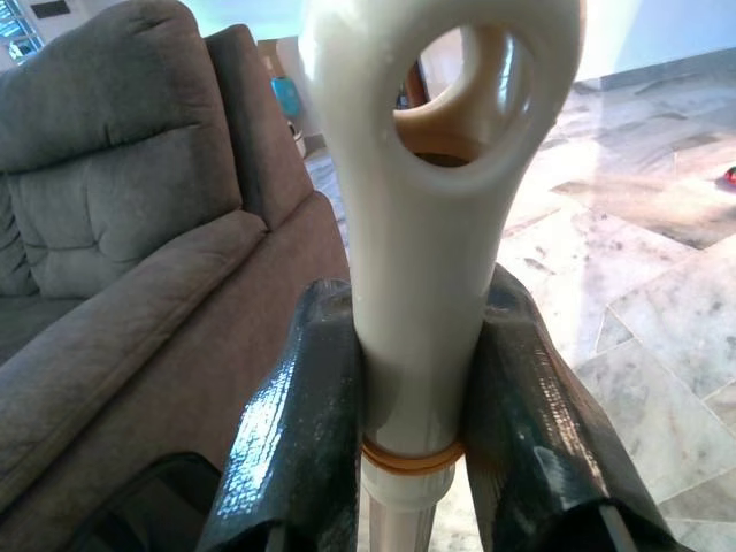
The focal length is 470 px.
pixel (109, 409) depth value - 66.8 centimeters
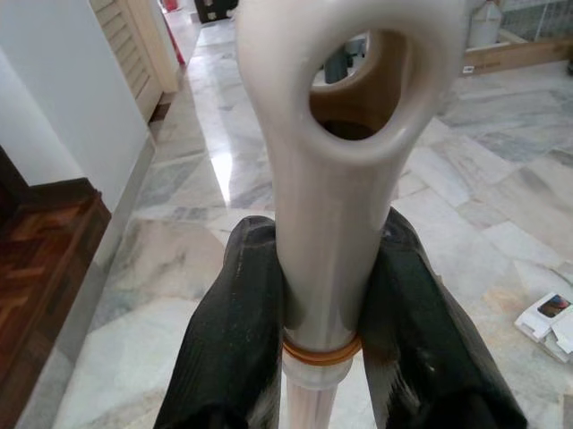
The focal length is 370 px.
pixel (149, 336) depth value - 96.6 centimeters
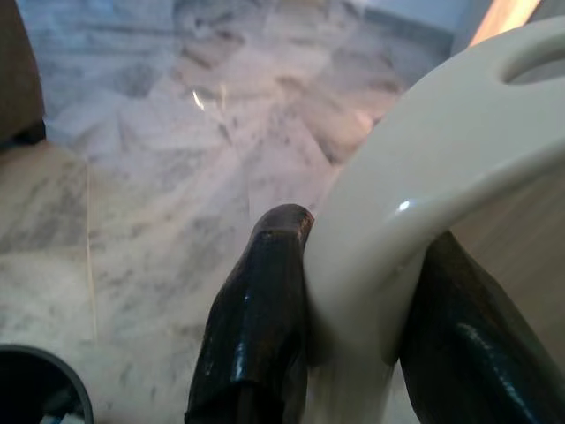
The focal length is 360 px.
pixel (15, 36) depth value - 85.9 centimeters
